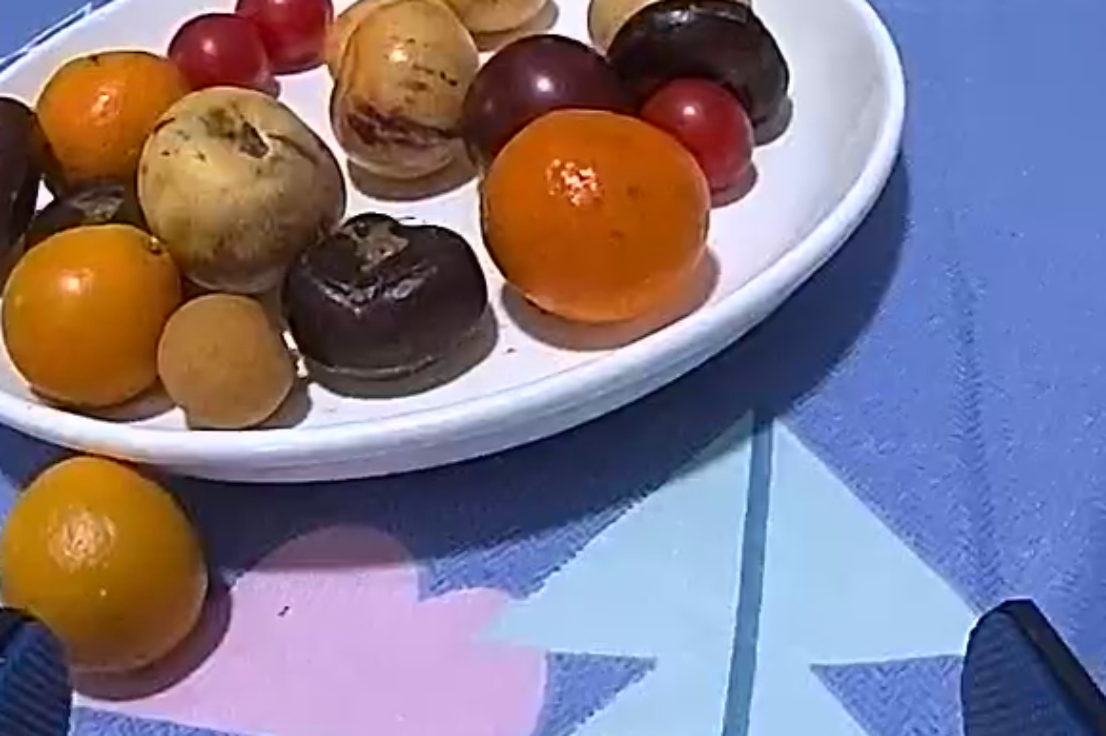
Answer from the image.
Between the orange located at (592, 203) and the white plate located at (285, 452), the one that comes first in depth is the white plate.
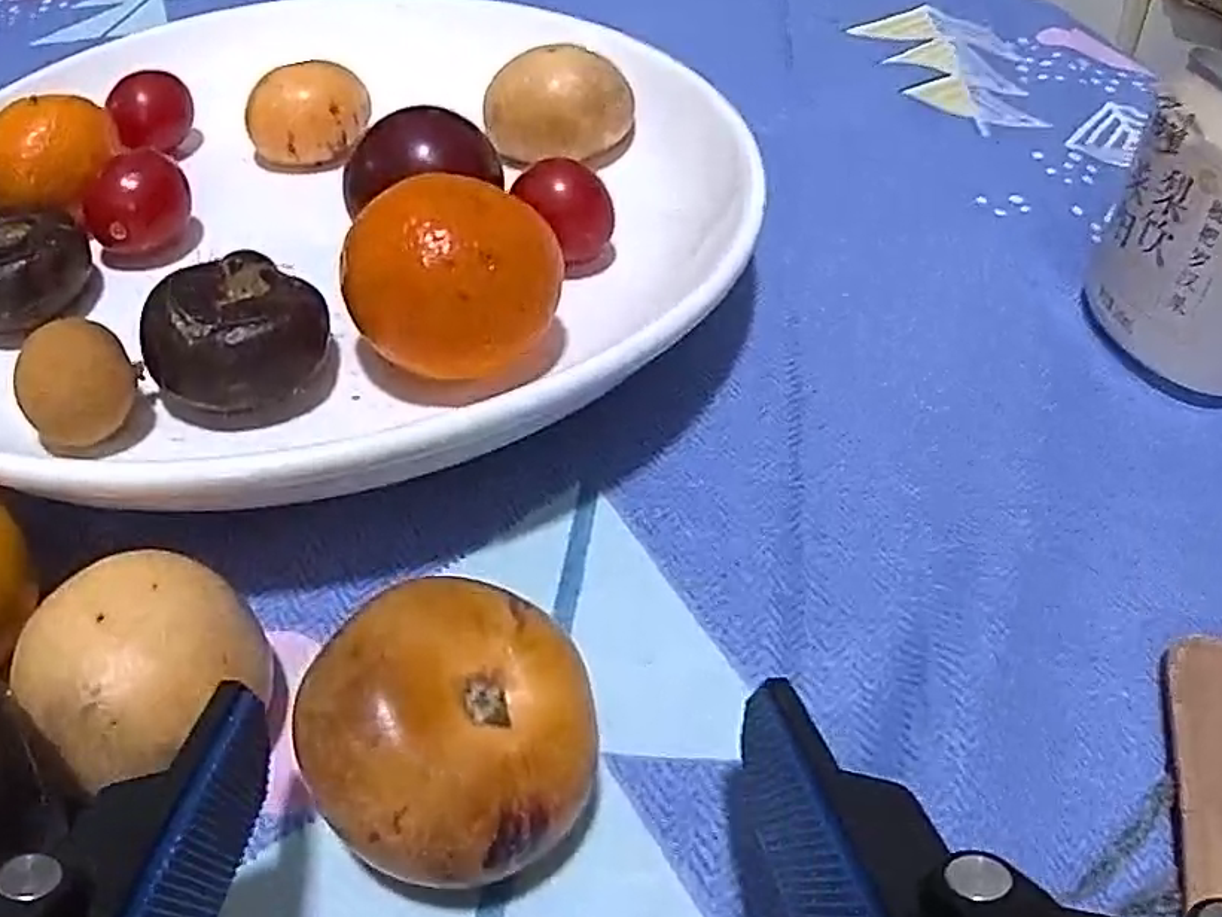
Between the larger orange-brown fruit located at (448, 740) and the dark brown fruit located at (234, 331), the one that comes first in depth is the larger orange-brown fruit.
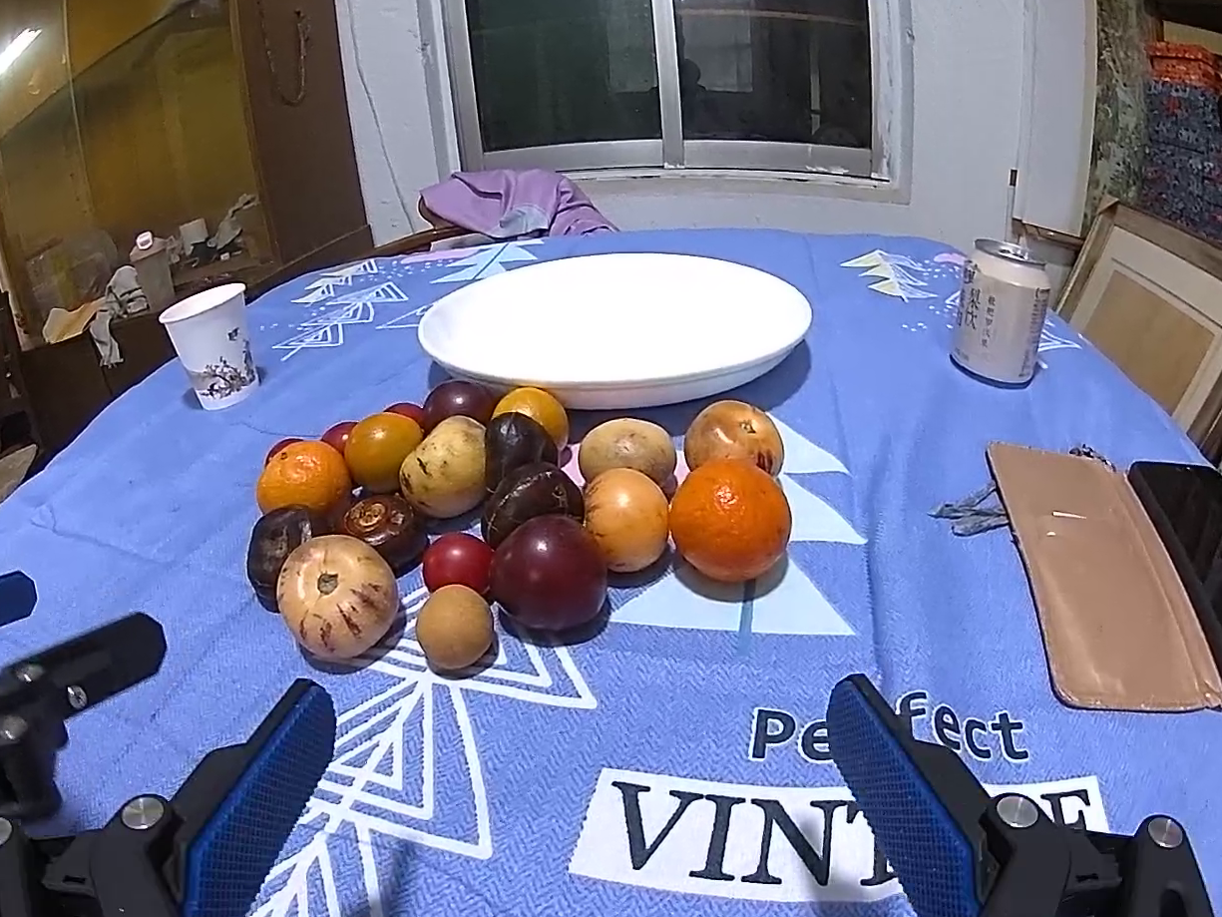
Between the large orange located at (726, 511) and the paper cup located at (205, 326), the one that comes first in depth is the large orange.
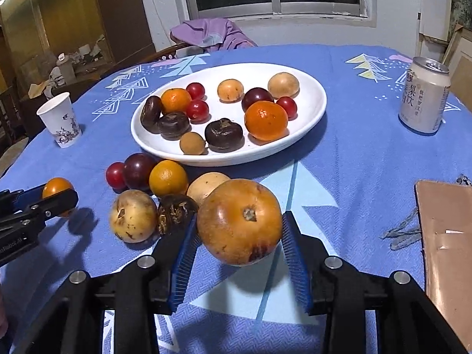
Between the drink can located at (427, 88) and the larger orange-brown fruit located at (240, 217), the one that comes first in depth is the larger orange-brown fruit.
